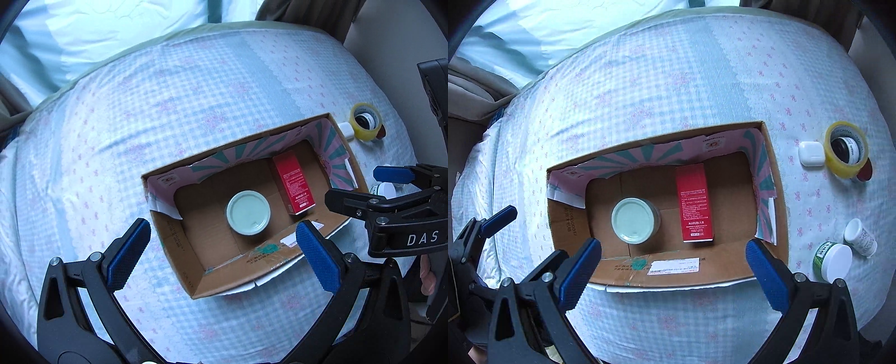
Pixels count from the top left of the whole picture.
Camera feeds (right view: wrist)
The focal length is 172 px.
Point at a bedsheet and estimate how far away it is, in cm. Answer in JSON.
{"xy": [643, 83], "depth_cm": 29.9}
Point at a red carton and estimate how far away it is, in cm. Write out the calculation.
Position in the image: (695, 201)
Endpoints: (690, 165), (699, 241)
Size in the image = √((699 − 690)² + (241 − 165)²) = 77 px
True size ≈ 10.5 cm
Distance = focal length × true size / size in the image = 172 × 10.5 / 77 = 23.5 cm
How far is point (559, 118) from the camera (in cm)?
35.0
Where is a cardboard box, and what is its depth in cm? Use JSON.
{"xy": [768, 193], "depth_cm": 17.8}
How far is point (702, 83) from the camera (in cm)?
27.3
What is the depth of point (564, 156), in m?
0.34
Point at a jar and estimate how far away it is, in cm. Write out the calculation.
Position in the image: (634, 219)
Endpoints: (617, 203), (651, 236)
Size in the image = √((651 − 617)² + (236 − 203)²) = 47 px
True size ≈ 7.0 cm
Distance = focal length × true size / size in the image = 172 × 7.0 / 47 = 25.6 cm
